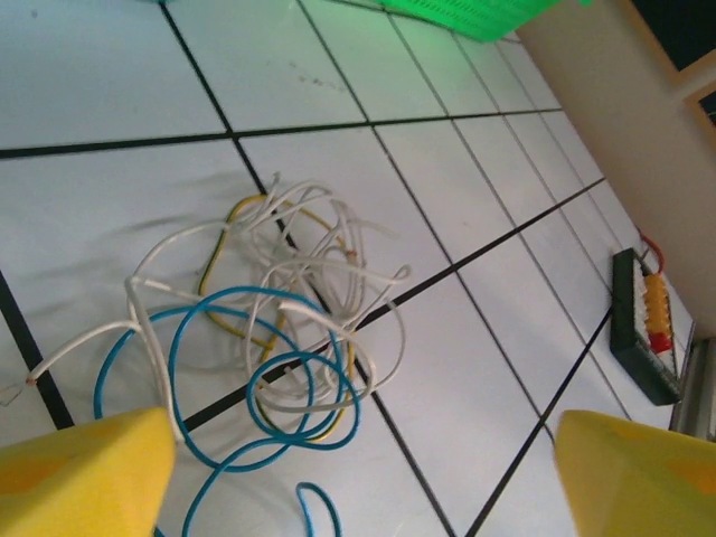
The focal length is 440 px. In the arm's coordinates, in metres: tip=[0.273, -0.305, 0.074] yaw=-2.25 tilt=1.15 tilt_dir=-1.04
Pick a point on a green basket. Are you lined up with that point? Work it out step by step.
Green basket: pixel (481, 19)
Spot straight below the gripper: (237, 467)
Error right in the image: about 0.161 m
Error up in the image: about 0.387 m
Image right, in the arm's axes = (cos(yaw), sin(yaw)) = (cos(-2.25), sin(-2.25)) = (-0.628, -0.778)
Image up, in the arm's axes = (-sin(yaw), cos(yaw)) = (0.778, -0.628)
Move = error right * image right + error up * image up = 0.161 * (-0.628, -0.778) + 0.387 * (0.778, -0.628) = (0.200, -0.368) m
Goal = tip + move = (0.273, -0.305) + (0.200, -0.368) = (0.473, -0.673) m
Length of the move = sqrt(0.200^2 + (-0.368)^2) = 0.419 m
Lined up (within 0.02 m)? 0.419 >= 0.02, so no
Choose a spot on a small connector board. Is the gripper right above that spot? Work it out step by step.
Small connector board: pixel (652, 369)
Spot straight below the gripper: (237, 467)
Error right in the image: about 0.320 m
Error up in the image: about 0.097 m
Image right, in the arm's axes = (cos(yaw), sin(yaw)) = (cos(-2.25), sin(-2.25)) = (-0.628, -0.778)
Image up, in the arm's axes = (-sin(yaw), cos(yaw)) = (0.778, -0.628)
Move = error right * image right + error up * image up = 0.320 * (-0.628, -0.778) + 0.097 * (0.778, -0.628) = (-0.125, -0.310) m
Goal = tip + move = (0.273, -0.305) + (-0.125, -0.310) = (0.148, -0.615) m
Length of the move = sqrt((-0.125)^2 + (-0.310)^2) = 0.334 m
Lined up (within 0.02 m)? 0.334 >= 0.02, so no
